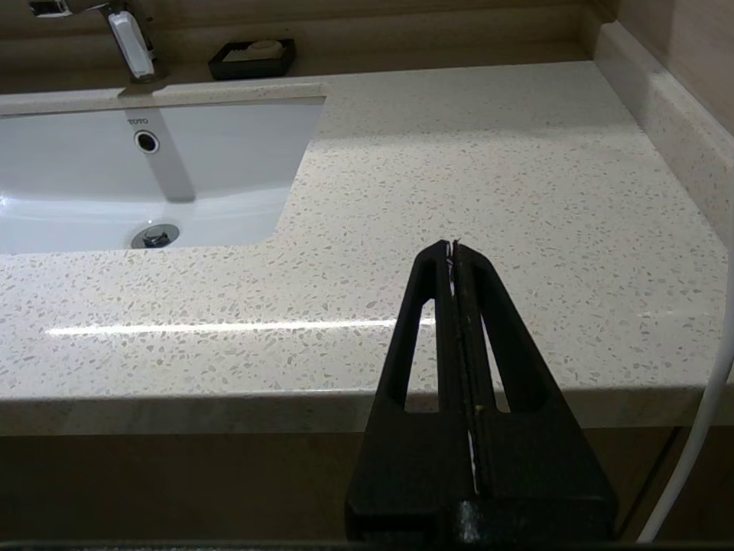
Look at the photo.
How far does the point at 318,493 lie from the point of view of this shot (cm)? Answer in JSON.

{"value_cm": 31.5}

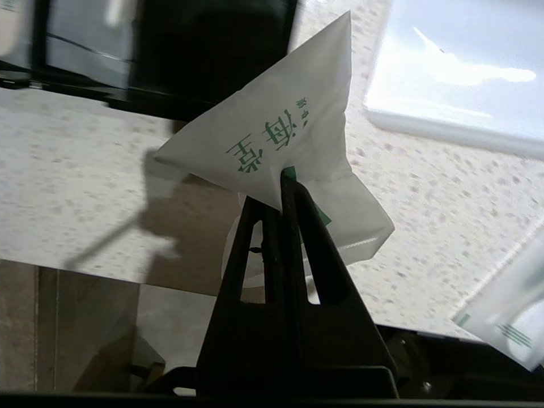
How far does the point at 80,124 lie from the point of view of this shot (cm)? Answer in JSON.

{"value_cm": 20.3}

